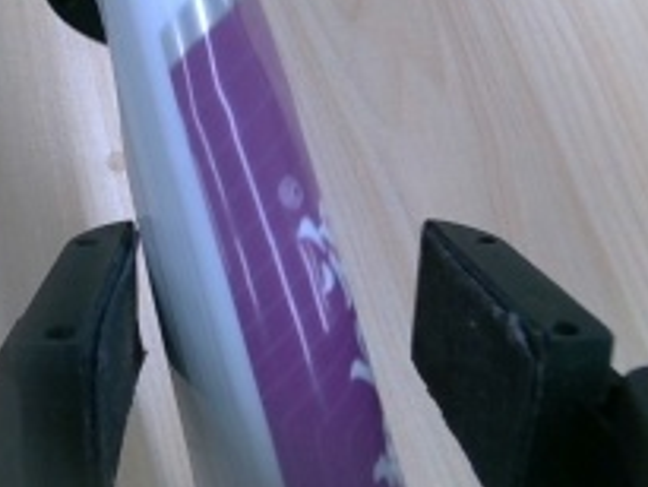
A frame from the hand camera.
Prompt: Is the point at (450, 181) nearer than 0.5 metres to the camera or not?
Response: yes

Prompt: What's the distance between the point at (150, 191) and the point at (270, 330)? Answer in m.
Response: 0.026

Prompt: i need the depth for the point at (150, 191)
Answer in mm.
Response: 94

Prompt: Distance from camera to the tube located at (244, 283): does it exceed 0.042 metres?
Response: yes

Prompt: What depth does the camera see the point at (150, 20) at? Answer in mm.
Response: 88

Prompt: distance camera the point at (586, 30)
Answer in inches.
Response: 10.2

